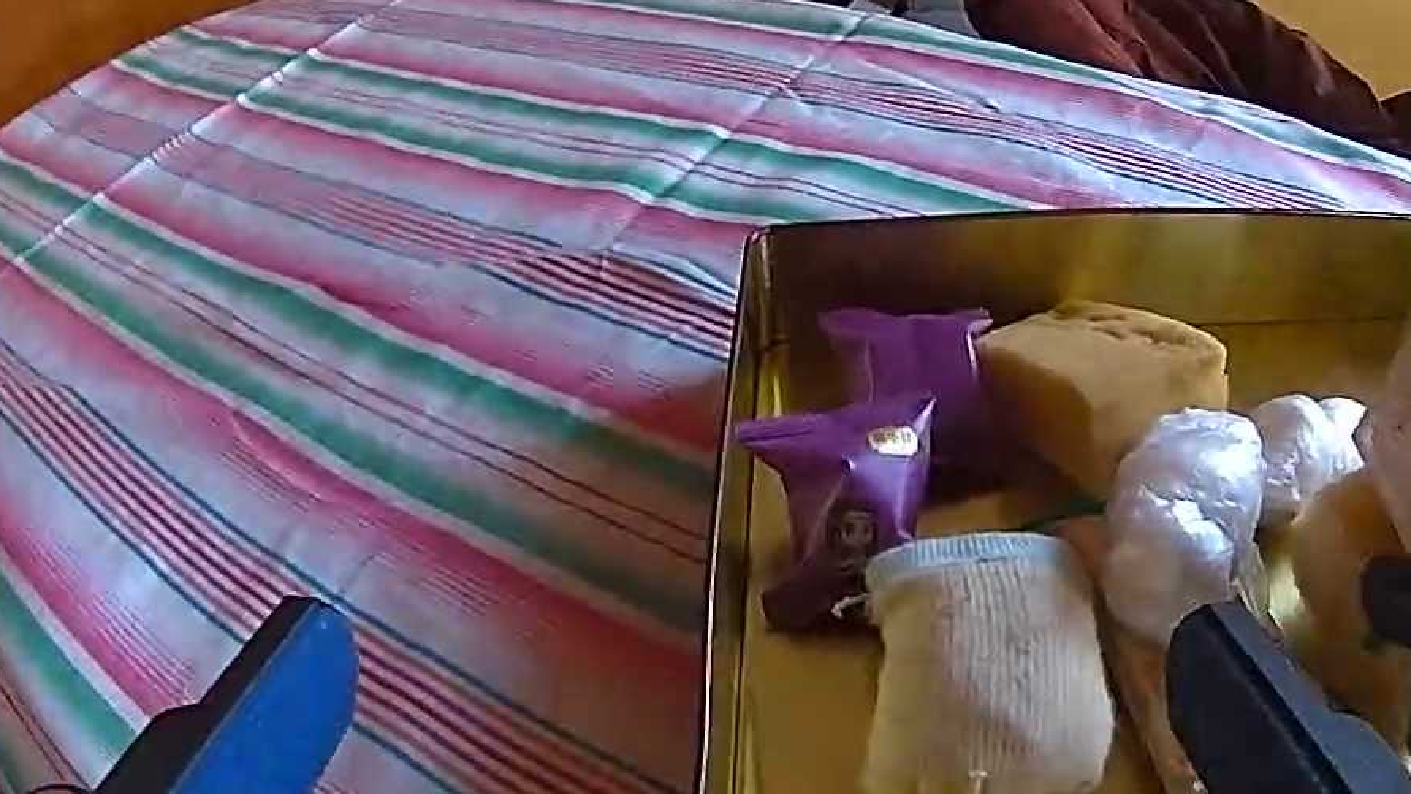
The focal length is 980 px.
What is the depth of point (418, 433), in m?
0.329
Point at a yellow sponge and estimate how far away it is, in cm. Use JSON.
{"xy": [1077, 379], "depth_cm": 26.7}
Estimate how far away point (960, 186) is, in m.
0.423
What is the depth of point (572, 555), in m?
0.287
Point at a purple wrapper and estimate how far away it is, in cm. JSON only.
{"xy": [857, 465], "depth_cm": 25.5}
